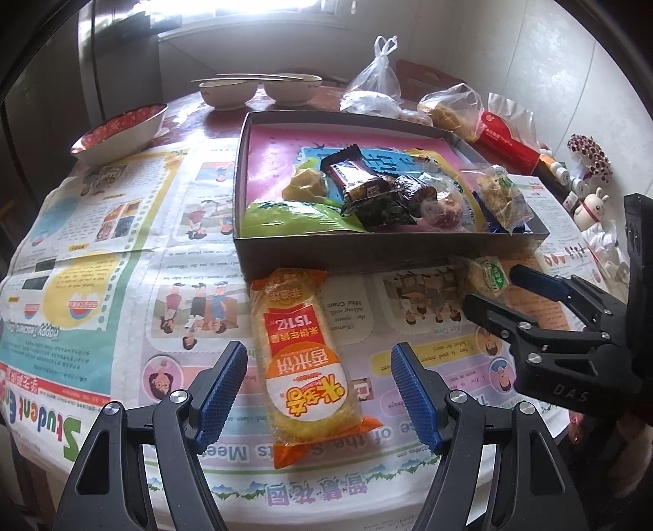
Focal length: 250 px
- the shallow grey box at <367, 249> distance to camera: 14.8 cm
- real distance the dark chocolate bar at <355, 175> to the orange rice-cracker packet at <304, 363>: 12.0 cm
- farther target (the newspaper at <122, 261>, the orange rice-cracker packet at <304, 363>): the newspaper
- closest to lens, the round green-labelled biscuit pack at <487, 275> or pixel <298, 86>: the round green-labelled biscuit pack at <487, 275>
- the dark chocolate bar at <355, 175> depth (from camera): 15.5 cm
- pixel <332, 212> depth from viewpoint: 14.8 cm
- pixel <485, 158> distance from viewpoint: 38.6 cm
